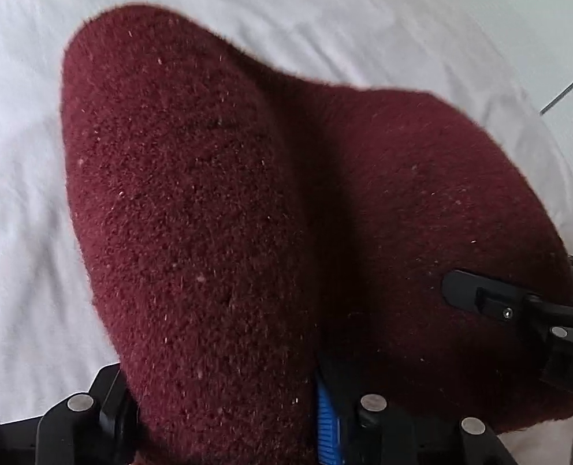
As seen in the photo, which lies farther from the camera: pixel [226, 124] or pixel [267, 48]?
pixel [267, 48]

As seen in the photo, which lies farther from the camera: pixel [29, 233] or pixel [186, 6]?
pixel [186, 6]

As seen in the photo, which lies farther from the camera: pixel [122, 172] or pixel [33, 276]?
pixel [33, 276]

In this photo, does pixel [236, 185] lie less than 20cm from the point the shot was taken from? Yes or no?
yes

